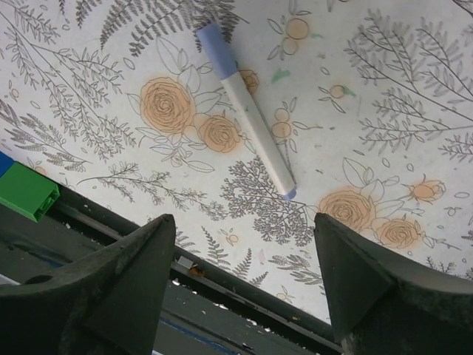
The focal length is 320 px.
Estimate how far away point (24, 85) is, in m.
0.233
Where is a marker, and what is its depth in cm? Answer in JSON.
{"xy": [211, 37], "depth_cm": 18.5}
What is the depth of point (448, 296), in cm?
5.0
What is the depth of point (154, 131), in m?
0.230
